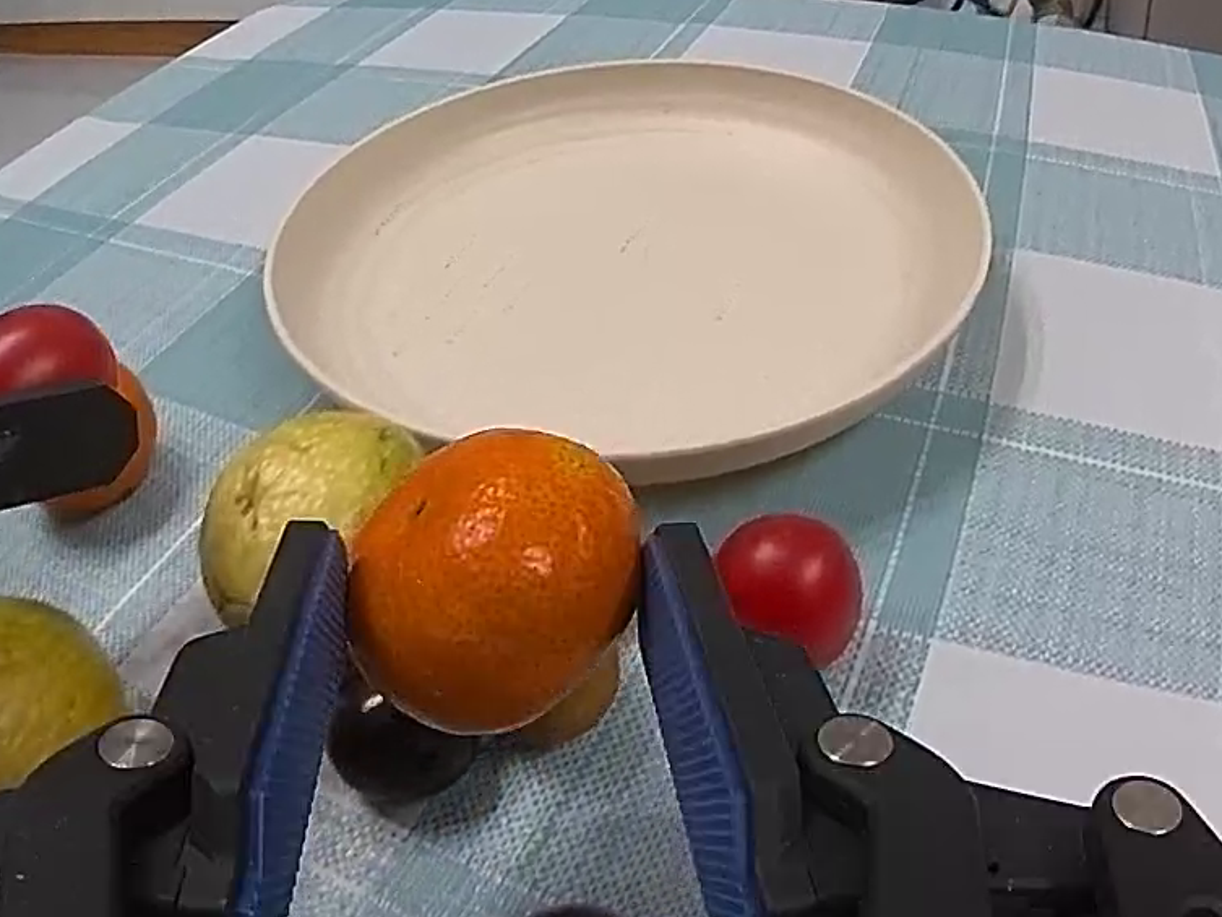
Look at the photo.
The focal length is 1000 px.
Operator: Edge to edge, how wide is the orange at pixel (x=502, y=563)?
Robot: 3.2 centimeters
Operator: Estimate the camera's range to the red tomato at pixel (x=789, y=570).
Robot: 15.8 centimeters
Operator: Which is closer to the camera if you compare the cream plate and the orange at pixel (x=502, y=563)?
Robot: The orange
